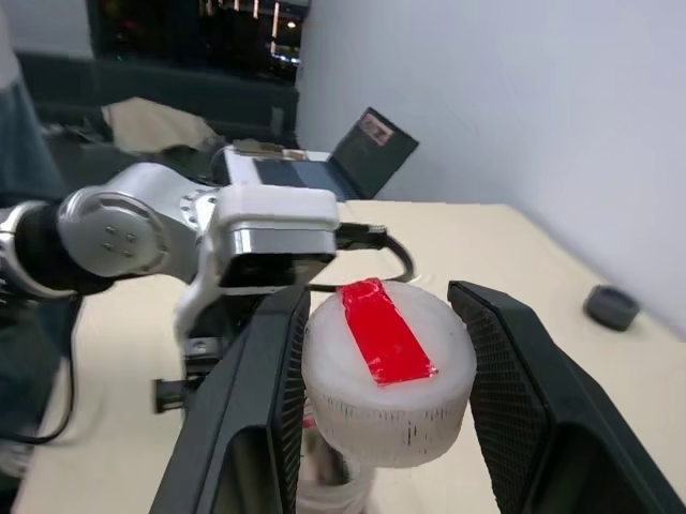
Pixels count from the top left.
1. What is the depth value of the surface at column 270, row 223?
16.1 centimetres
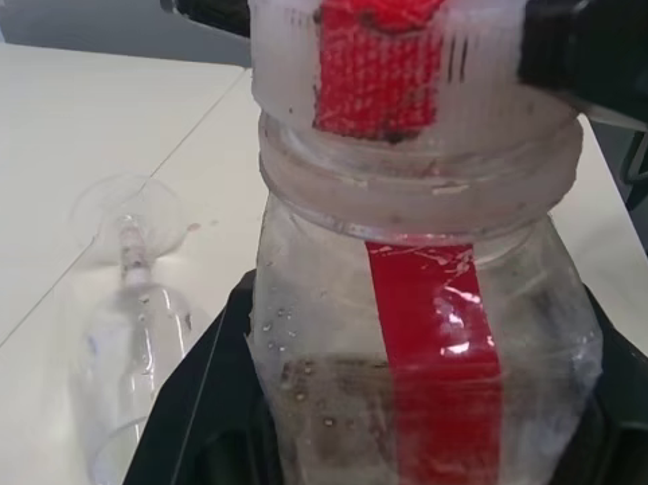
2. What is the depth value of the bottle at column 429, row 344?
5.6 centimetres
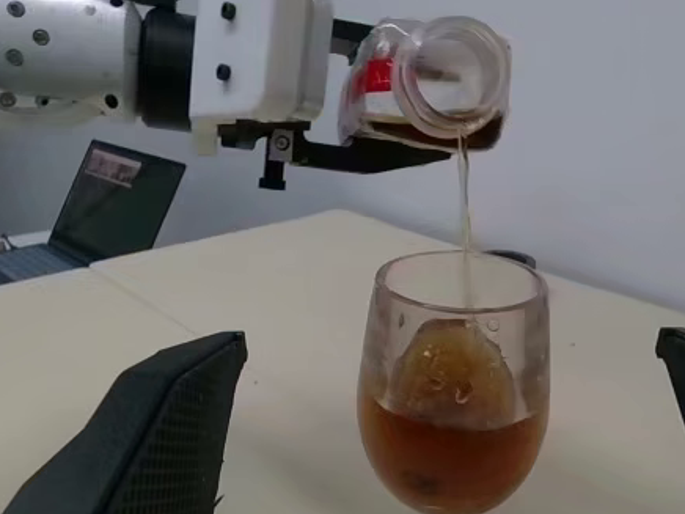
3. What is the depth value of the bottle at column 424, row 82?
20.9 centimetres
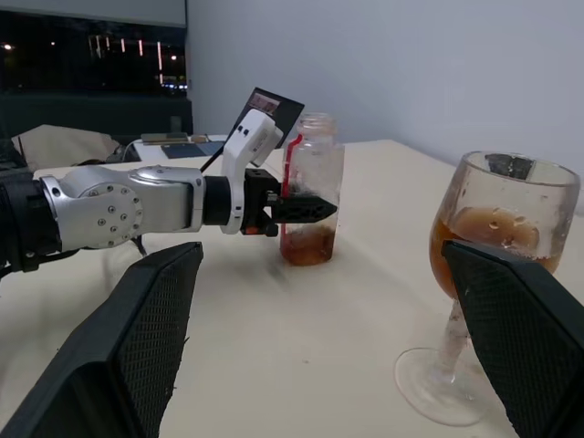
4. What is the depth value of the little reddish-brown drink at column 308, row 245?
37.8 centimetres
